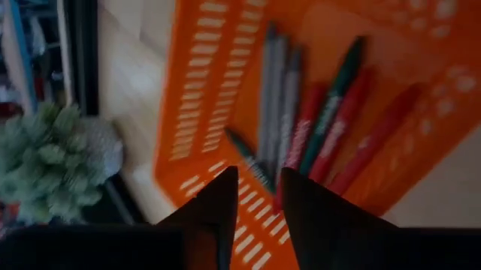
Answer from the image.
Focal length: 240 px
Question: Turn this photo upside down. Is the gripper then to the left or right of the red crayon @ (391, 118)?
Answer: right

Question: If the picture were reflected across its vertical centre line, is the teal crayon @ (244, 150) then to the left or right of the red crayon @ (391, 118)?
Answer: right

